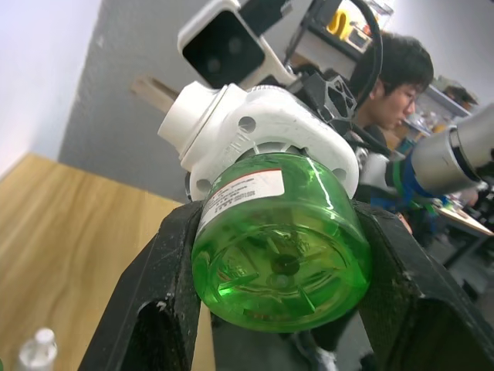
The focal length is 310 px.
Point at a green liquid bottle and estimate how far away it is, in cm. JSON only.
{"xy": [282, 250], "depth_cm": 7.0}
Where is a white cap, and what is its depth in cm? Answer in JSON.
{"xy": [191, 110], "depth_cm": 13.3}
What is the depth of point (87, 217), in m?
0.422
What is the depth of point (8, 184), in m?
0.403
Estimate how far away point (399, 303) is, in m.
0.060
